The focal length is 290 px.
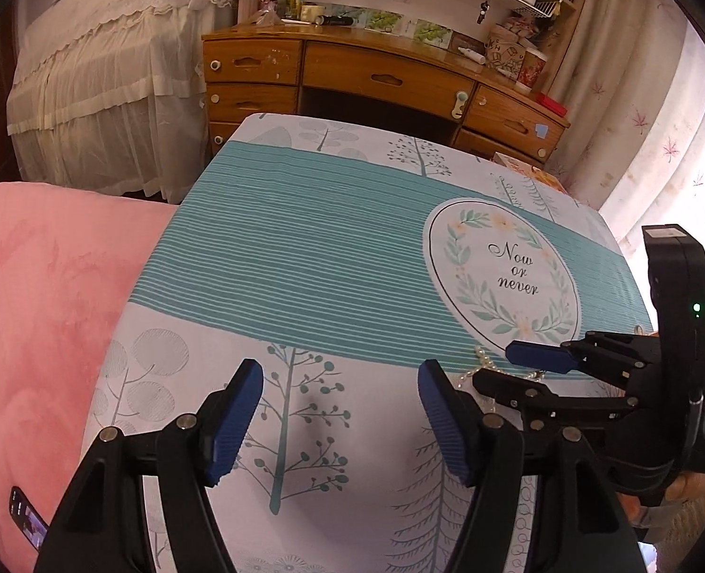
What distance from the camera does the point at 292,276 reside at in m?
0.21

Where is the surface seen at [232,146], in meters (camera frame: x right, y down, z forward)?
(-0.143, -0.169, 0.298)

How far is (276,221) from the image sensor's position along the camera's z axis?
0.24 meters

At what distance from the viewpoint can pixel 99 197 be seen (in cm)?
38.5

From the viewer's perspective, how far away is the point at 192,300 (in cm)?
18.7

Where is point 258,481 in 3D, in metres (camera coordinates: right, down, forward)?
(-0.053, 0.112, 0.132)

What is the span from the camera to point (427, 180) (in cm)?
31.9

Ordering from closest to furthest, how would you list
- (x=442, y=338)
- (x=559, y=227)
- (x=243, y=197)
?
(x=442, y=338) → (x=243, y=197) → (x=559, y=227)

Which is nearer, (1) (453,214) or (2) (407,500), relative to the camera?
(2) (407,500)

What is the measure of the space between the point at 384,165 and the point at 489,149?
68.2 cm

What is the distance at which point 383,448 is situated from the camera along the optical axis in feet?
0.51

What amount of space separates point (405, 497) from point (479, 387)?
8.7 cm

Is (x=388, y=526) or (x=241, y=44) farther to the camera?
(x=241, y=44)

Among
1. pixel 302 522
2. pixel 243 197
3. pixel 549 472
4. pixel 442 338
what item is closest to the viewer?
pixel 549 472

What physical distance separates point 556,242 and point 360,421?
1.100 feet

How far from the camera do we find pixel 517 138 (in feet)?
2.39

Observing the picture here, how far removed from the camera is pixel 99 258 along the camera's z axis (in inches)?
12.44

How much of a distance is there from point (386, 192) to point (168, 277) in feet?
0.72

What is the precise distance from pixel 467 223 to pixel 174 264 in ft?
0.93

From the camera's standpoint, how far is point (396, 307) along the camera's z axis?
214 millimetres

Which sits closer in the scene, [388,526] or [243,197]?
[388,526]

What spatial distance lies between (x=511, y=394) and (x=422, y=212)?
0.646 feet

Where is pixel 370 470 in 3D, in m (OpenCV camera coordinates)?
(0.012, 0.109, 0.147)
